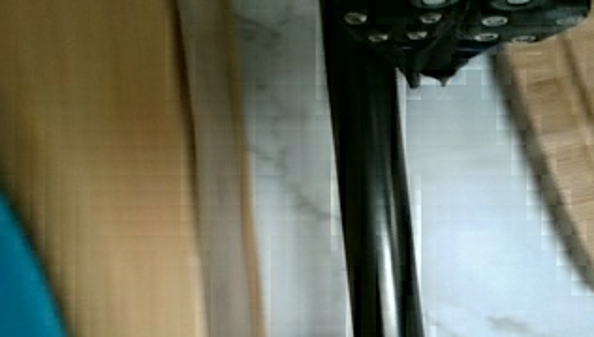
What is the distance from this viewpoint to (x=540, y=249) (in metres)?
0.257

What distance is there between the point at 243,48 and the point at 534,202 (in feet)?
0.485

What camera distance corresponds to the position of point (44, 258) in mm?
134

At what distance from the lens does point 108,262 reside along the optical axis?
0.135 metres

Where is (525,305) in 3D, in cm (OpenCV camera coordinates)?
(10.2, 6.1, 25.7)

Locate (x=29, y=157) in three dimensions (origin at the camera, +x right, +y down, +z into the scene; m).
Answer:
(-0.062, -0.003, 0.134)

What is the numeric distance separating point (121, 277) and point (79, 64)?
50 millimetres

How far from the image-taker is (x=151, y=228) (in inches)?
5.32

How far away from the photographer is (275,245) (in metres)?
0.263

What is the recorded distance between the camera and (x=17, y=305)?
12.0 cm

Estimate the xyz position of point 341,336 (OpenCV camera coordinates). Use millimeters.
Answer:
(20, 76, 261)

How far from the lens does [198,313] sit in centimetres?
13.6

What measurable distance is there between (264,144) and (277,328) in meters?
0.084

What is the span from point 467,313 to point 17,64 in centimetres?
20.7

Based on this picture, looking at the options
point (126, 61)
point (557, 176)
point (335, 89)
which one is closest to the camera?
point (126, 61)

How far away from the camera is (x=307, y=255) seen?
10.32 inches

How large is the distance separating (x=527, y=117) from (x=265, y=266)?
131 millimetres

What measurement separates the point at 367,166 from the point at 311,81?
11.6 cm

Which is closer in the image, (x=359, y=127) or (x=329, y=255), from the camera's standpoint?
(x=359, y=127)

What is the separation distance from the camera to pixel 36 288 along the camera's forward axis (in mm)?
118

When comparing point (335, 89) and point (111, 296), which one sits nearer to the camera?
point (111, 296)

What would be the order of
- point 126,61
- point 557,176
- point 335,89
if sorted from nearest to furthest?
1. point 126,61
2. point 335,89
3. point 557,176

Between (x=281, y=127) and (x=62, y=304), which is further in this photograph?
(x=281, y=127)
